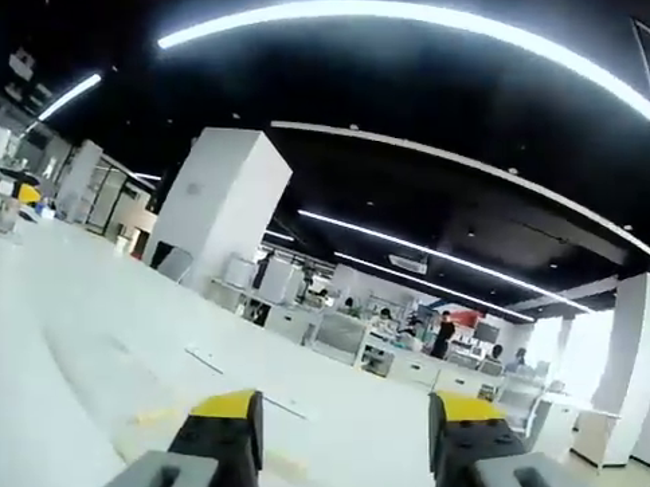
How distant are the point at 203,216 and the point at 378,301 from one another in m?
3.290

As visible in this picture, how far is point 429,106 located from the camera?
232.8cm

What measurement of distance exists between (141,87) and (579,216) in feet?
20.495

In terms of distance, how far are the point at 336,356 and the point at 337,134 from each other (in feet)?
7.984

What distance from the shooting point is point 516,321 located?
453.5 cm

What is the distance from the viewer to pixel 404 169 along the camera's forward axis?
3.282 meters

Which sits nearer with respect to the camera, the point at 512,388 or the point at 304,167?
the point at 512,388

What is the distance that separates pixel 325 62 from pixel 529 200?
105.28 inches

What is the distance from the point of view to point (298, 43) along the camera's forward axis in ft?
7.042

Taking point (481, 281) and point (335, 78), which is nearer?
point (335, 78)

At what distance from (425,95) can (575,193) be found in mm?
1965

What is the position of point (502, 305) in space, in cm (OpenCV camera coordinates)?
(344.2, 113.6, 461.8)

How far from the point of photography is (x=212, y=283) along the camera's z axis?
3.183 metres

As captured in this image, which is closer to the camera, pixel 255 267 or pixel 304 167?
pixel 255 267

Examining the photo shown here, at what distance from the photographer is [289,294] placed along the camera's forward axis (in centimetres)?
277.6

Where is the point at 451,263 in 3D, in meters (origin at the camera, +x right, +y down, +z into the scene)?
(2.292, 0.334, 4.763)

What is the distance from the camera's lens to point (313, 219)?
17.547 ft

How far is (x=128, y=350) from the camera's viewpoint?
0.354m

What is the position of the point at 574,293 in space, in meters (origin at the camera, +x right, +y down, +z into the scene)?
(4.716, 0.811, 3.774)

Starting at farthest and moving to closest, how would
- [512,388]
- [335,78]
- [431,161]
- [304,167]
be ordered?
[304,167] > [431,161] > [335,78] > [512,388]

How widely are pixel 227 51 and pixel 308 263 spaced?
3851mm

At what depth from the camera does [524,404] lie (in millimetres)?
1743

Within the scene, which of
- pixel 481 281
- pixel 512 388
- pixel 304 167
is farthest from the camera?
pixel 481 281
